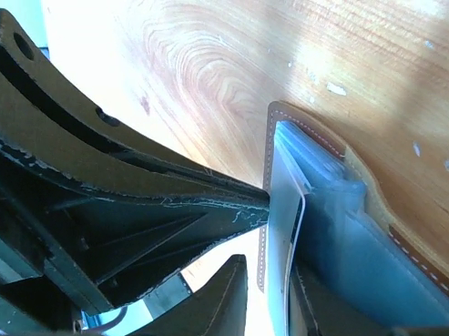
[request] Distance, please: fingertips to the raised sleeve page at (281, 214).
[1] 3.7 inches
[2] 1.8 inches
[3] 0.9 inches
[reply] 3
